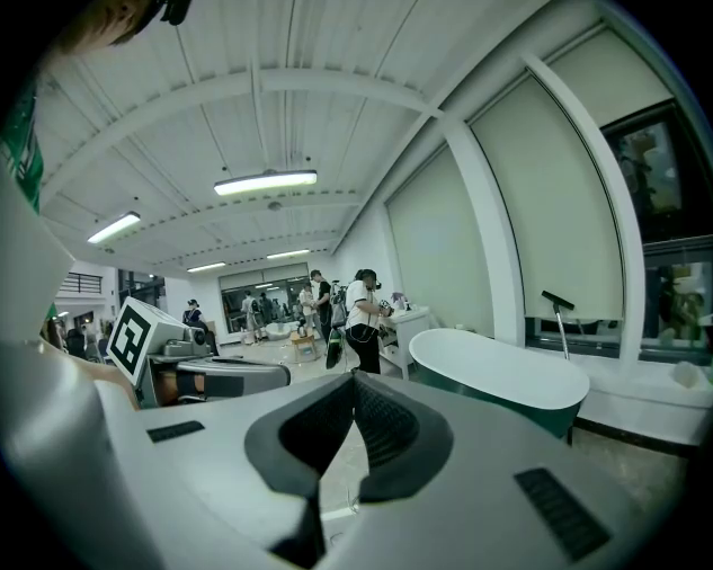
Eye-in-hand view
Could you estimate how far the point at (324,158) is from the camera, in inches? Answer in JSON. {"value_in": 73.6}
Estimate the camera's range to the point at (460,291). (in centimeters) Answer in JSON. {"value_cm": 169.9}
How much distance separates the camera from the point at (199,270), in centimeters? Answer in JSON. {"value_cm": 414.5}
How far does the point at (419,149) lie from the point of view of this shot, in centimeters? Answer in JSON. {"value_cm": 157.7}
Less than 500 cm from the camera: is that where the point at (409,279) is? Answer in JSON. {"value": true}
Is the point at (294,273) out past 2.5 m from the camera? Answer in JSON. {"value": true}
